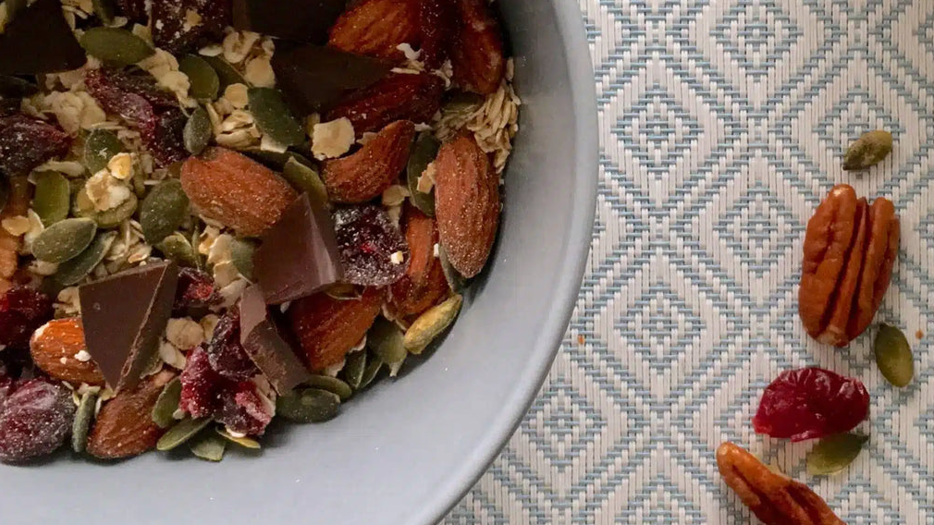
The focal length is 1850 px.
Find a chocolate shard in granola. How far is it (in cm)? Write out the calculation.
Pixel: (128, 319)
Edge pixels: (105, 382), (148, 263)
Size in pixels = √((148 - 105)² + (382 - 263)²) = 127 px
Actual size ≈ 2.1 cm
Distance from the camera = focal length × actual size / size in pixels = 1850 × 2.1 / 127 = 30.6 cm
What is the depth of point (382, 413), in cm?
31.0
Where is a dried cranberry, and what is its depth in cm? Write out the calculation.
Pixel: (811, 404)
Edge pixels: (755, 412), (869, 396)
Size in pixels = √((869 - 755)² + (412 - 396)²) = 115 px
Actual size ≈ 2.1 cm
Distance from the camera = focal length × actual size / size in pixels = 1850 × 2.1 / 115 = 33.8 cm
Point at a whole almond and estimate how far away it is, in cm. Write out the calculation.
Pixel: (466, 202)
Edge pixels: (461, 132), (470, 276)
Size in pixels = √((470 - 461)² + (276 - 132)²) = 144 px
Actual size ≈ 2.4 cm
Distance from the camera = focal length × actual size / size in pixels = 1850 × 2.4 / 144 = 30.8 cm
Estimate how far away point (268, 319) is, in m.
0.307
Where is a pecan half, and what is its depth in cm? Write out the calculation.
Pixel: (846, 265)
Edge pixels: (828, 344), (861, 199)
Size in pixels = √((861 - 828)² + (344 - 199)²) = 149 px
Actual size ≈ 2.7 cm
Distance from the camera = focal length × actual size / size in pixels = 1850 × 2.7 / 149 = 33.5 cm
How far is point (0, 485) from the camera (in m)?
0.309
